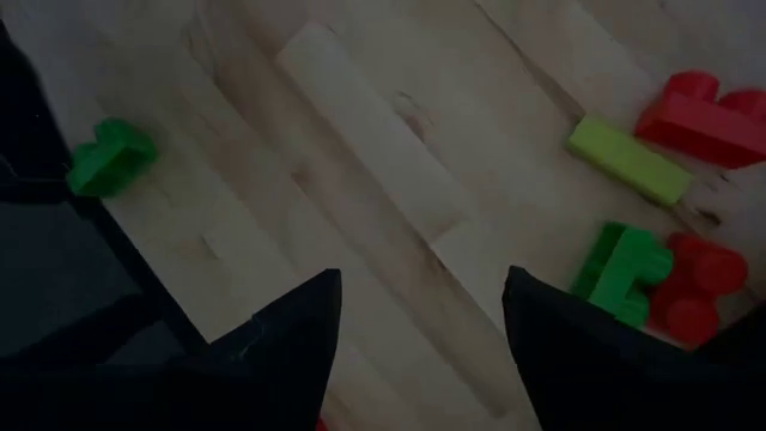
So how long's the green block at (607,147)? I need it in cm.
Estimated 7.5 centimetres.
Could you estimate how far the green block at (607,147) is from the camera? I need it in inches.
It's roughly 9.6 inches from the lens.
